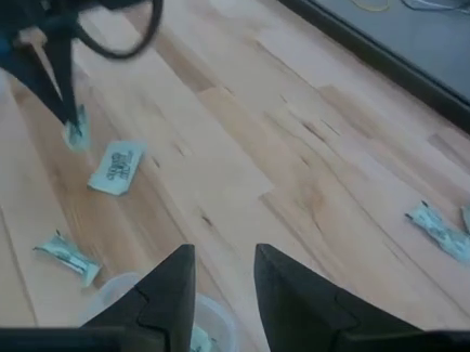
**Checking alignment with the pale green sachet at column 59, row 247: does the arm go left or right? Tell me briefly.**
Should be left.

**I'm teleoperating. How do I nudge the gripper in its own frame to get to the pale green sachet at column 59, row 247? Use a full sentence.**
Shift 11.2 cm to the left, 7.4 cm down and 14.1 cm forward.

